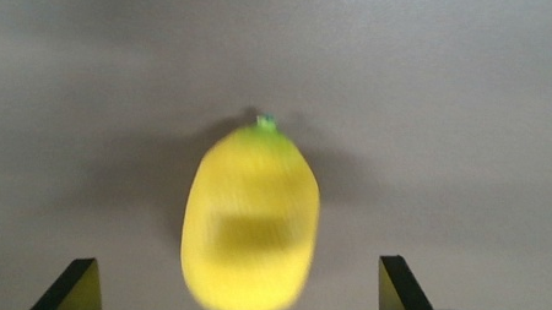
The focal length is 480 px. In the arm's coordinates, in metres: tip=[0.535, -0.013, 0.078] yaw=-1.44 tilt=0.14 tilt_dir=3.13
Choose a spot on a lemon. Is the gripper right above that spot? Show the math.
Lemon: at (250, 223)
Where the gripper would land: (244, 230)
Error right in the image ~ 0.002 m
Error up in the image ~ 0.003 m
Image right, in the arm's axes = (cos(yaw), sin(yaw)) = (cos(-1.44), sin(-1.44)) = (0.130, -0.991)
Image up, in the arm's axes = (-sin(yaw), cos(yaw)) = (0.991, 0.130)
Move = error right * image right + error up * image up = 0.002 * (0.130, -0.991) + 0.003 * (0.991, 0.130) = (0.003, -0.002) m
New position = tip + move = (0.535, -0.013) + (0.003, -0.002) = (0.538, -0.015) m
Length of the move = sqrt(0.003**2 + (-0.002)**2) = 0.004 m
Lined up (within 0.02 m)? 0.004 < 0.02, so yes
